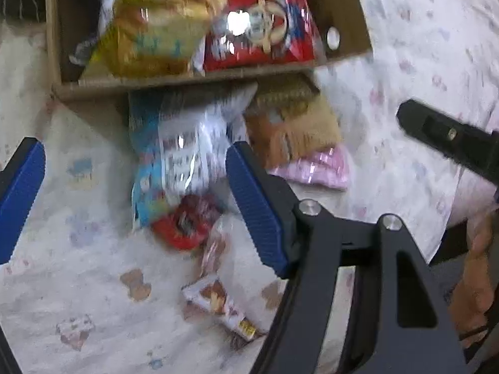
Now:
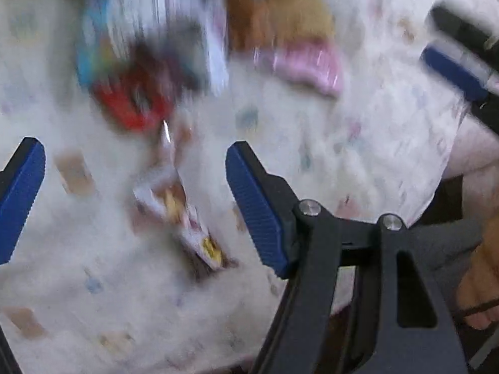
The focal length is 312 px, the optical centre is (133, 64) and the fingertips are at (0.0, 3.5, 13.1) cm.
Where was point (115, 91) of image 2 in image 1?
[165, 220]
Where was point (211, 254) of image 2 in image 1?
[247, 331]
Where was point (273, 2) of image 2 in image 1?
[288, 121]
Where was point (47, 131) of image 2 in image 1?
[112, 256]
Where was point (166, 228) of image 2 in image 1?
[211, 317]
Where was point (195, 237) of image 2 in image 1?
[234, 320]
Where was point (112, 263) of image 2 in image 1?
[169, 345]
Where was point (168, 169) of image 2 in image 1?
[211, 275]
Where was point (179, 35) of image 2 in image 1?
[217, 183]
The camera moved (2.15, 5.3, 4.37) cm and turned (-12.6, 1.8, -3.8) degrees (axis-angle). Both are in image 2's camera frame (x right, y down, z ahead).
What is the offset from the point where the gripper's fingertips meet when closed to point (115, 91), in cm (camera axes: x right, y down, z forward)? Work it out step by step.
In image 1: (165, 220)
Lens distortion: too large to triangulate
Estimated depth ≈ 19.0 cm
Right of the camera = (x - centre x) × depth / focal length = (115 - 133) × 19.0 / 312 = -1.1 cm
Down from the camera = (y - centre y) × depth / focal length = (91 - 64) × 19.0 / 312 = 1.6 cm
Offset = (right, down, depth) - fingertips = (-1.1, 1.6, 19.0) - (0.0, 3.5, 13.1) = (-1.1, -1.9, 5.9) cm
Would the fingertips close on that exact spot? no
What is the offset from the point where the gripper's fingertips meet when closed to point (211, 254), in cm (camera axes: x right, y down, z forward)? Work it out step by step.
In image 1: (247, 331)
Lens distortion: too large to triangulate
Estimated depth ≈ 15.9 cm
Right of the camera ≈ 4.7 cm
Down from the camera ≈ 11.5 cm
Offset = (right, down, depth) - fingertips = (4.7, 11.5, 15.9) - (0.0, 3.5, 13.1) = (4.7, 8.0, 2.8) cm
Would the fingertips close on that exact spot? no
